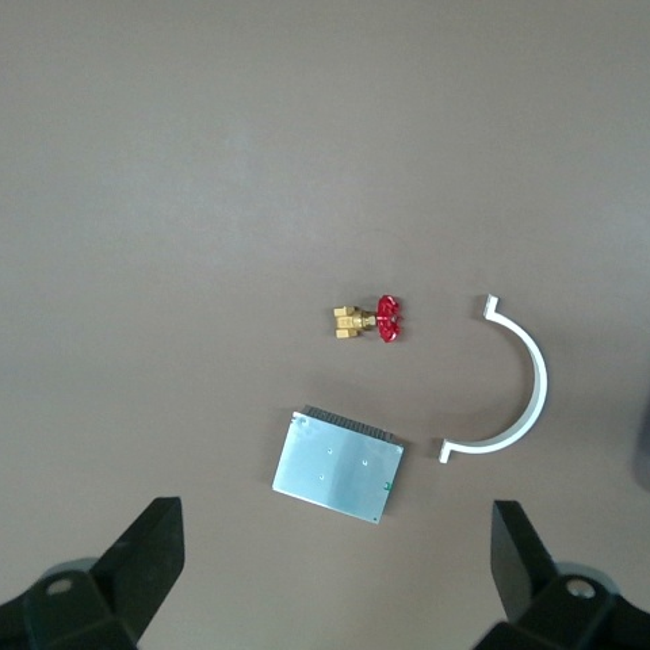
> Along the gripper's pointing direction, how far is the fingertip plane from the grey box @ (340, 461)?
Close to 422mm.
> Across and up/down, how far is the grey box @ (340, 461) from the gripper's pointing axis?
It's 24mm left and 123mm down in the gripper's frame.
